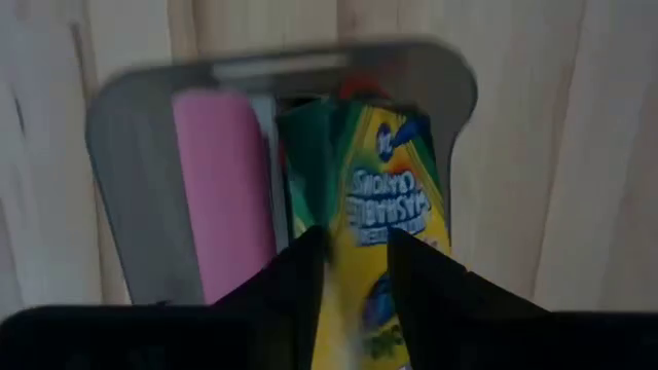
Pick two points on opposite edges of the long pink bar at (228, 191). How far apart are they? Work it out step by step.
Real size: about 2.9 cm
Edge pixels: (187, 198), (271, 185)
Size in pixels = sqrt((271 - 187)^2 + (198 - 185)^2) = 85 px
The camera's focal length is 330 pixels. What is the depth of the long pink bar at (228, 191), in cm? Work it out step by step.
Distance from the camera = focal length * real size / size in pixels = 330 * 2.9 / 85 = 11.3 cm
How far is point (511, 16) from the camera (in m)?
0.19
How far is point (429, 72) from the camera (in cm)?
19.2
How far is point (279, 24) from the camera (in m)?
0.18
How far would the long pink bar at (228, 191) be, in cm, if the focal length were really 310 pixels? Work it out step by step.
Distance from the camera = focal length * real size / size in pixels = 310 * 2.9 / 85 = 10.6 cm
